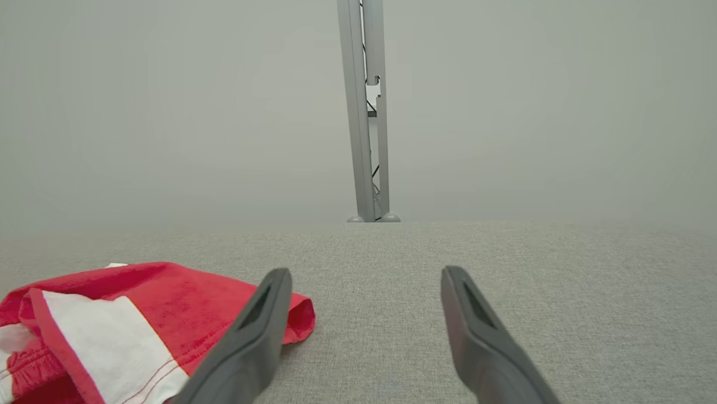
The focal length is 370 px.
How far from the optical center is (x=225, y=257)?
1.283 ft

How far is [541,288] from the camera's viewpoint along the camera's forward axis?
1.015 ft

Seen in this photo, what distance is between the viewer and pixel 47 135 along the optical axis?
78.0cm

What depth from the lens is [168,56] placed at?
0.70 metres

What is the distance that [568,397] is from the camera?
0.683ft

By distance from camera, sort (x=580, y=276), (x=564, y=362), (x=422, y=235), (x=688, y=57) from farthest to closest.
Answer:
(x=688, y=57), (x=422, y=235), (x=580, y=276), (x=564, y=362)

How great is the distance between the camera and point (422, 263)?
1.171ft

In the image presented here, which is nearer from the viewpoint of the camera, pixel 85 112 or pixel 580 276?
pixel 580 276

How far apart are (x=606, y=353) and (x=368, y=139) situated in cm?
56.2

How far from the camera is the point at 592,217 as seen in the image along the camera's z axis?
0.72m

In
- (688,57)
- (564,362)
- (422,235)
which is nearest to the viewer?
(564,362)

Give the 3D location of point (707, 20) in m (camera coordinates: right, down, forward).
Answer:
(0.552, -0.289, 0.595)

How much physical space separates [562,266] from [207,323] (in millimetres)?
306

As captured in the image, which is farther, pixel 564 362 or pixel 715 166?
pixel 715 166

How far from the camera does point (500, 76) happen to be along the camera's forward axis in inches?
26.13

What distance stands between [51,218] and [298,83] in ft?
2.23

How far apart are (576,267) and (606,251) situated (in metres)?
0.06

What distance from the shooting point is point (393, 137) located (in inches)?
28.60

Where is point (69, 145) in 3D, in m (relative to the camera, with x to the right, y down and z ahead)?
(-0.606, -0.119, 0.783)

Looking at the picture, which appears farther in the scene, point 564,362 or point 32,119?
point 32,119

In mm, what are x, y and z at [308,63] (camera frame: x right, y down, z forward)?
(-91, -241, 682)

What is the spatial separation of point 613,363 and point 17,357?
13.71 inches

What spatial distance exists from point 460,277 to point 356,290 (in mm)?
232
